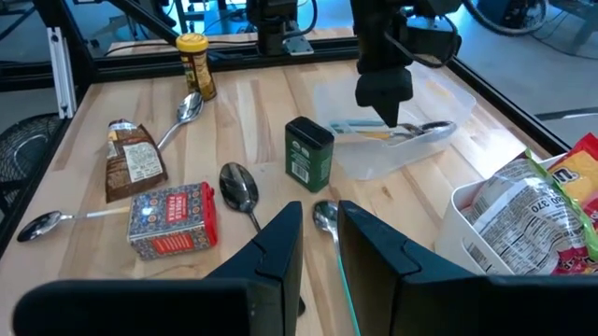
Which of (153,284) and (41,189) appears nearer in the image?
(153,284)

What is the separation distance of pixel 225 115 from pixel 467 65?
0.502m

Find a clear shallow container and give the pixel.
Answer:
(411, 148)

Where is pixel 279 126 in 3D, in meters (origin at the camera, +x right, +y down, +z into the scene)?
(-0.028, -0.064, 0.495)

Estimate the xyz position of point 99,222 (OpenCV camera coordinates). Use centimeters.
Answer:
(-23.5, 6.7, 35.8)

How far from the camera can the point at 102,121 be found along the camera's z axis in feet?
1.629

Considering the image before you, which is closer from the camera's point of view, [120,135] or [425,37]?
[425,37]

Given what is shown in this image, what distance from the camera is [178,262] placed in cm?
32.4

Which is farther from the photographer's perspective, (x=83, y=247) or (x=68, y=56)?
(x=68, y=56)

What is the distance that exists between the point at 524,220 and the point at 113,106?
599 millimetres

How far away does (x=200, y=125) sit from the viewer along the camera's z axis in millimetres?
494

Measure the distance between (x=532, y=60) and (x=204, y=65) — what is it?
307.9 centimetres

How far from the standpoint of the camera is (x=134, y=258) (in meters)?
0.326

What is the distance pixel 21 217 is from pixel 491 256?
505mm

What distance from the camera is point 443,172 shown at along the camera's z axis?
42.7 centimetres

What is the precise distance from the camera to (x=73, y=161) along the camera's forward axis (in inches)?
16.84

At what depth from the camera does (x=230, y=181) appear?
0.371 metres

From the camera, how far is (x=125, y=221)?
14.14 inches
